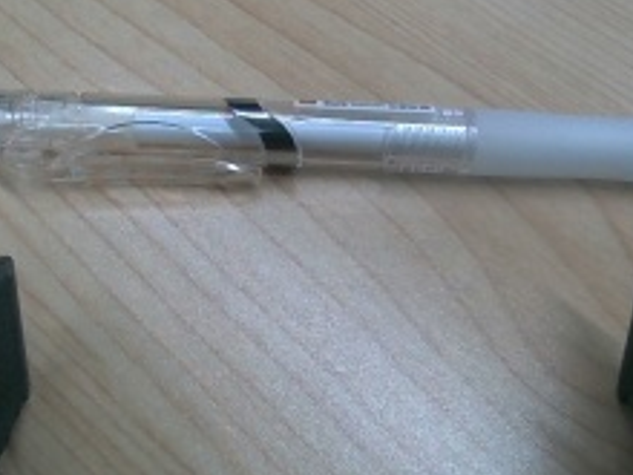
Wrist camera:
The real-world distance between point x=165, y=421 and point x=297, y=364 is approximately 22 mm.
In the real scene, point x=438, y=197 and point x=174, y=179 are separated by 48 mm, point to point.
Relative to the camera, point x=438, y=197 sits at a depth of 115 mm.
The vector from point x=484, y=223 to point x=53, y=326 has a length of 76 mm.
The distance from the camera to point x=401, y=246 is 110 mm.
